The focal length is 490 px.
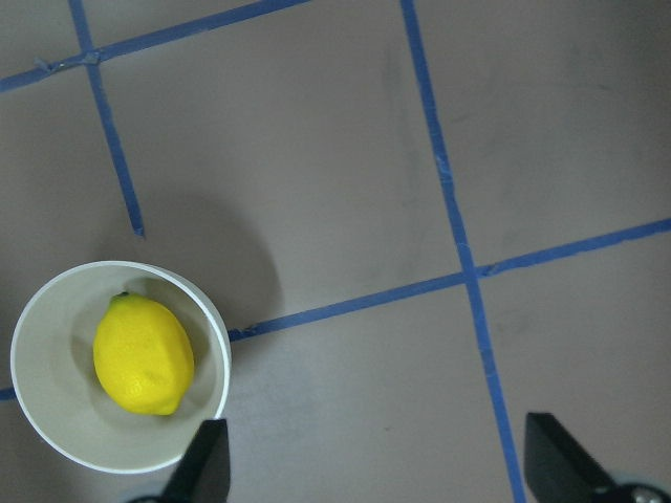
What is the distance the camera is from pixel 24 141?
38.1 centimetres

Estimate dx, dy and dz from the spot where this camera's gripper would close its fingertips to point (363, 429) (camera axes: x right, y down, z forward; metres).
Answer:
(0.009, 0.089, 0.243)

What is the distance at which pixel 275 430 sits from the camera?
0.405m

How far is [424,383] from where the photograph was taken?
39.7 centimetres

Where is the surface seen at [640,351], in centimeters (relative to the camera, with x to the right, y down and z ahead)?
(24.2, 8.0, 38.9)

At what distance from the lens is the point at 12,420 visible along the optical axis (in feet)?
1.351

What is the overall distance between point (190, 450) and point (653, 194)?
38.6cm

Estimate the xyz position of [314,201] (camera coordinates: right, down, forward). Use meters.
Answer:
(-0.019, -0.039, 0.381)

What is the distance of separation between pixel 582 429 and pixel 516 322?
10.7cm

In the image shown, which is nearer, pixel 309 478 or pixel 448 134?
pixel 448 134

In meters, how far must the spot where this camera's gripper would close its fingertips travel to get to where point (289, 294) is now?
0.237

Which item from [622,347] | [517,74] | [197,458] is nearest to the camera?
[197,458]

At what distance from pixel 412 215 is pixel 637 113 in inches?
7.27

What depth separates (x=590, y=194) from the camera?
374 millimetres

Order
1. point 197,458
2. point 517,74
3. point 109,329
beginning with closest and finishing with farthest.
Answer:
point 197,458 → point 109,329 → point 517,74

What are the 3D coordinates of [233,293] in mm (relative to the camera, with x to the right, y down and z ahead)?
(-84, 34, 392)

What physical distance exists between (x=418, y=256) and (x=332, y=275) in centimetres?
6.9

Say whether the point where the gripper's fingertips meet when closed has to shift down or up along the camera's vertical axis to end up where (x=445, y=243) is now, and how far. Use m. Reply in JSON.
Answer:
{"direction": "up", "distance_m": 0.064}

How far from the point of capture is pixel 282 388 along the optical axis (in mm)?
400

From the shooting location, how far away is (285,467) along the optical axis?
1.343 feet

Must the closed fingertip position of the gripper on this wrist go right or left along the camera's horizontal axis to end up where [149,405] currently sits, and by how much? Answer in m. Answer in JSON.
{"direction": "left", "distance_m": 0.144}

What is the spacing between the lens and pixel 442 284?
1.268 ft

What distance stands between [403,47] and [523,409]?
0.301 m

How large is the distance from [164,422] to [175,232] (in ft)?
0.484

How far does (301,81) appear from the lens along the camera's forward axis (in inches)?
14.55

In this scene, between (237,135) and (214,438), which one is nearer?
(214,438)
